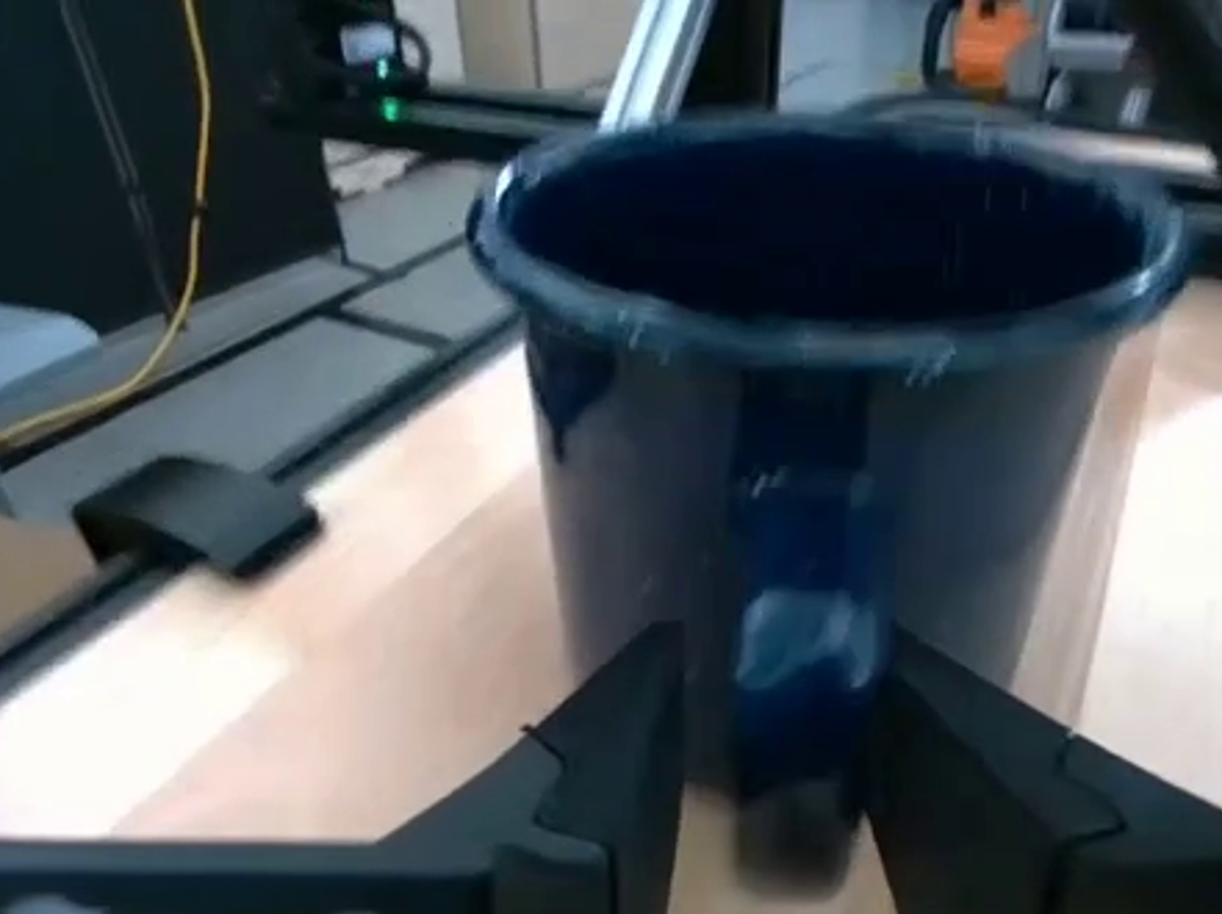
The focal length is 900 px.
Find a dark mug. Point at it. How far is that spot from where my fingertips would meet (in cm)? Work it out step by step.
Where the fingertips would meet: pixel (763, 655), depth: about 10.9 cm
Dark mug: pixel (835, 294), depth: about 16.9 cm
Ahead = object depth - fingertip depth = 16.9 - 10.9 = 6.0 cm
Right of the fingertips: about 1.9 cm
Down from the fingertips: about -5.8 cm
Distance = sqrt(ahead^2 + right^2 + down^2) = sqrt(6.0^2 + 1.9^2 + (-5.8)^2) = 8.6 cm
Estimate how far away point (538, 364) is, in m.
0.110
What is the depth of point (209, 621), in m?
0.187
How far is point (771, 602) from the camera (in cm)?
8.9
